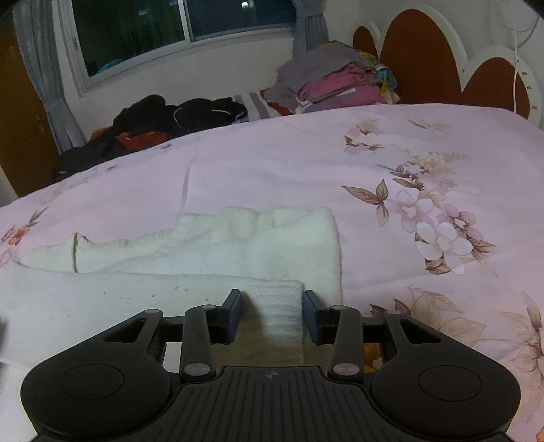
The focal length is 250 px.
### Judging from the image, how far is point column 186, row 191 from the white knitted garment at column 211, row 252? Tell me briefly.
Best guess: 10.8 centimetres.

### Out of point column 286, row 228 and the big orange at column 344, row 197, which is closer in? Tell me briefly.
I'd need a view that shows the big orange, and this one doesn't.

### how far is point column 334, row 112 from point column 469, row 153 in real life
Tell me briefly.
I get 23.3 centimetres.

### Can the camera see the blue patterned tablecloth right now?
no

